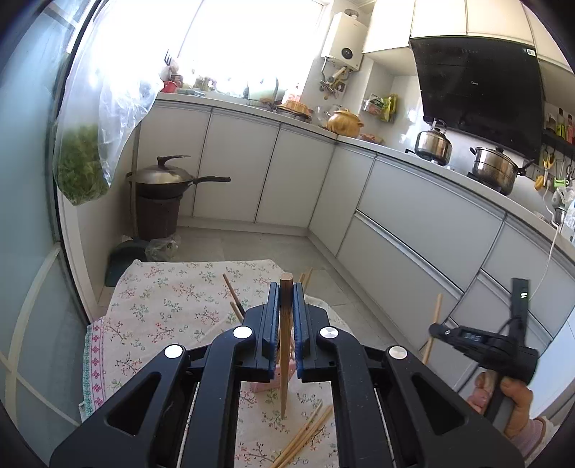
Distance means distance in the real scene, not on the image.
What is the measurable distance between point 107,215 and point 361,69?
2.088m

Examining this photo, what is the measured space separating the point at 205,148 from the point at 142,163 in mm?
374

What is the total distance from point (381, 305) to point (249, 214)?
3.115ft

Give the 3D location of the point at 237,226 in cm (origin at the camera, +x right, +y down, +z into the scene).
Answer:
(-33.0, -6.0, 141.9)

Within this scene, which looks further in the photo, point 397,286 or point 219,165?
point 219,165

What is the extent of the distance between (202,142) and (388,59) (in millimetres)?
1536

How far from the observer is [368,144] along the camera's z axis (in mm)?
1068

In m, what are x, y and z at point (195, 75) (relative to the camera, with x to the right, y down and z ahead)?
(-0.707, -1.228, 1.264)

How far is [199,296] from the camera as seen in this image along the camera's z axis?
1.648ft

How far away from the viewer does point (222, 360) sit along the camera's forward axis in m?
0.062

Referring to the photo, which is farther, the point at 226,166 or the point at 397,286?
the point at 226,166

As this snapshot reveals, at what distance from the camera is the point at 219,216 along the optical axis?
133.2 centimetres

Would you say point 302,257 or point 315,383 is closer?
point 315,383

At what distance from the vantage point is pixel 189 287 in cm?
51.6

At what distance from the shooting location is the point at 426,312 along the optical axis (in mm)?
738

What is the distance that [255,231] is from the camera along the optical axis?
148.8cm

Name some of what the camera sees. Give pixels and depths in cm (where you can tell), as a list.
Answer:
- dark chopstick (286, 342)
- floral cloth (169, 310): 43.5 cm
- cabinets (413, 216): 84.2 cm

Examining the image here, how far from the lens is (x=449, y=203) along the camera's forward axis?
2.236 ft
